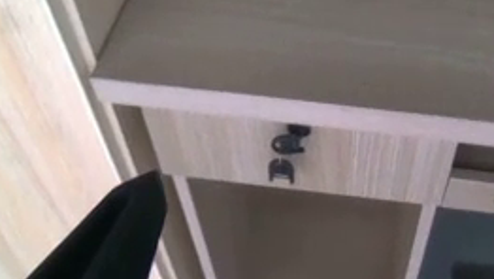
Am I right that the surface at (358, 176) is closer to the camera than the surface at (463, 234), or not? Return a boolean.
True
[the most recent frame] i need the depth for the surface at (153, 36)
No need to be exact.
0.55 m.
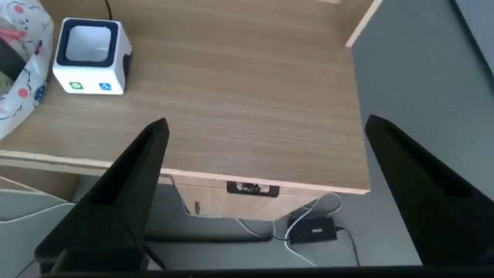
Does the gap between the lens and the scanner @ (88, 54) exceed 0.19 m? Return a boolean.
True
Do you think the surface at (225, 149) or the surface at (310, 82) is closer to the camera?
The surface at (225, 149).
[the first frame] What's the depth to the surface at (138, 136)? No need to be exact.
0.61 m.
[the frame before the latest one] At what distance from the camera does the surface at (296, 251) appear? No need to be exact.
1.02 m.
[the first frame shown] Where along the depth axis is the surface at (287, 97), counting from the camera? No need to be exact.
0.50 m.
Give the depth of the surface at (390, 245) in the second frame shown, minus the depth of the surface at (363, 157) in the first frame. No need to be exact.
0.55 m.
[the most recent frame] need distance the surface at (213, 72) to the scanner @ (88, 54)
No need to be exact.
0.21 m.
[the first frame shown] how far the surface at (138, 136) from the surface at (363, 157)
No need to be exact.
0.21 m.
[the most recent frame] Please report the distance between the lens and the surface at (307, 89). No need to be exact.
0.52 m.
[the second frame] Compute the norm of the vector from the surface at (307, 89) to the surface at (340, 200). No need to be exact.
0.80 m.
